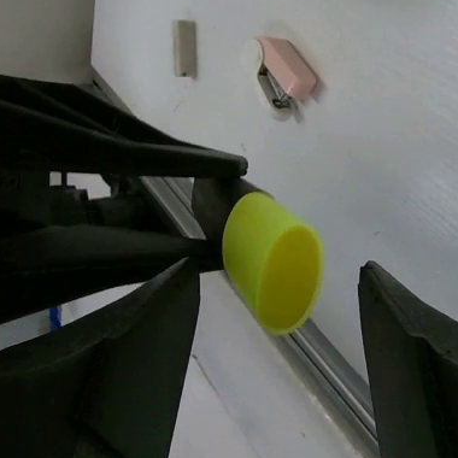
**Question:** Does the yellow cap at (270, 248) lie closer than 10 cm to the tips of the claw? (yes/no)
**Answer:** Yes.

